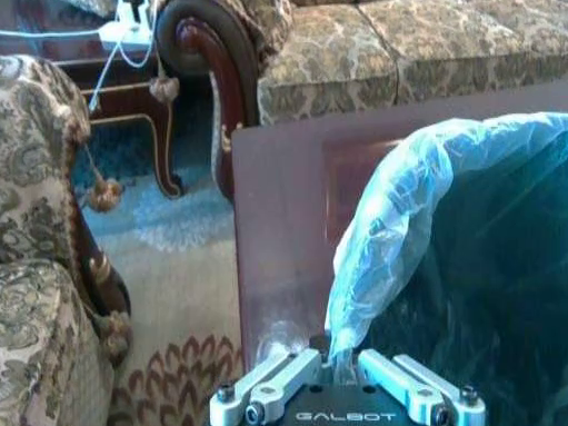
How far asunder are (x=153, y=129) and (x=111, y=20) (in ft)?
1.161

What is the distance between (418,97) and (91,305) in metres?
1.212

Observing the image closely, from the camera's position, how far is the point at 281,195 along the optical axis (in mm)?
782

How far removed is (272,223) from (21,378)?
1.542 feet

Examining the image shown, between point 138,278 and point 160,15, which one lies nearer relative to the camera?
point 160,15

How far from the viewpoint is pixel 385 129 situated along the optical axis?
3.004 ft

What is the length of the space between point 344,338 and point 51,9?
6.248 feet

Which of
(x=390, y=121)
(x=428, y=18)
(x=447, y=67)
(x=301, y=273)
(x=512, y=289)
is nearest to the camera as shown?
(x=512, y=289)

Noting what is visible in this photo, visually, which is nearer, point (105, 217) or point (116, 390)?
point (116, 390)

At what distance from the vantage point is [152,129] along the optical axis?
4.860 feet

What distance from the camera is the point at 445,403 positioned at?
0.390 ft

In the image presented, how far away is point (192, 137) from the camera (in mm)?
1725

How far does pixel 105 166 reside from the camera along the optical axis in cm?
174.1

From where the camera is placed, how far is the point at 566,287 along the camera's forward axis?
0.238 meters

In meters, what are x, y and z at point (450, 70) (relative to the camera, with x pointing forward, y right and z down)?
(1.334, 0.637, -0.409)

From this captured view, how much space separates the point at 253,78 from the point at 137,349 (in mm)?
802

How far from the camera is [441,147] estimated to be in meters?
0.180

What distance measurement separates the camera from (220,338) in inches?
47.21

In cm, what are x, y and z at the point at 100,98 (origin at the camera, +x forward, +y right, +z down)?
(138.5, -66.5, -31.3)

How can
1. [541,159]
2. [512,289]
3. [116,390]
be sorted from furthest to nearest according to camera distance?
[116,390]
[512,289]
[541,159]

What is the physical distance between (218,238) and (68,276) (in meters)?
0.685

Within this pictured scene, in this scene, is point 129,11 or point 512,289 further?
point 129,11

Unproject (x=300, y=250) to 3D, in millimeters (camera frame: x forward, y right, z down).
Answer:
(672, 32, 52)
